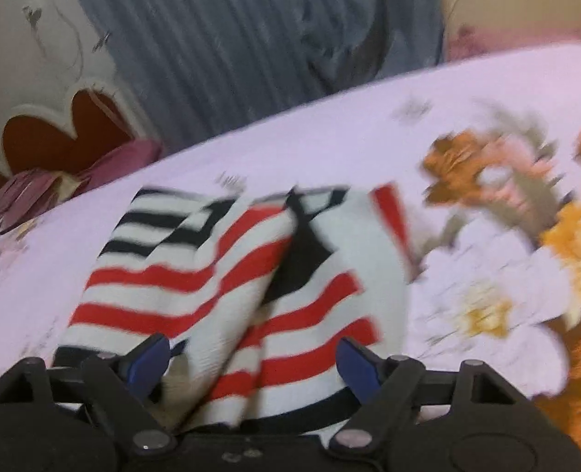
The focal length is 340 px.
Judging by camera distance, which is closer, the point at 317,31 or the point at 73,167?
the point at 317,31

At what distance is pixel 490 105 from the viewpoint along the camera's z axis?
0.307 meters

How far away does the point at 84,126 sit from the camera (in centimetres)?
144.2

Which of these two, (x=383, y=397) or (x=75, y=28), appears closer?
(x=383, y=397)

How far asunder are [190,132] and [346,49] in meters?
0.787

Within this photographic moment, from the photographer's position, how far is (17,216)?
1.125 m

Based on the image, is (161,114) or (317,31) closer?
(317,31)

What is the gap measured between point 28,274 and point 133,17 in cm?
121.1

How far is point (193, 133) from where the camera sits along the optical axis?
1.482m

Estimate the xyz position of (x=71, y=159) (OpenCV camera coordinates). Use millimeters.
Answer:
(-1157, -436, 1542)

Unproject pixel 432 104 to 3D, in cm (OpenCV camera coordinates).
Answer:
(16.3, -14.9, 34.6)

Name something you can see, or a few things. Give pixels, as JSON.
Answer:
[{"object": "striped garment", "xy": [243, 279]}]

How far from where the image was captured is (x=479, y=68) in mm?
367

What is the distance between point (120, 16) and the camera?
1092 millimetres

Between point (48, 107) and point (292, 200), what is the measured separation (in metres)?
1.765

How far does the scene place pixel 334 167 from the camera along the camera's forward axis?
0.326 metres

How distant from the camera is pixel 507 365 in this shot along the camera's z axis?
0.147 meters

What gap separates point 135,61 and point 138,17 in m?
0.206
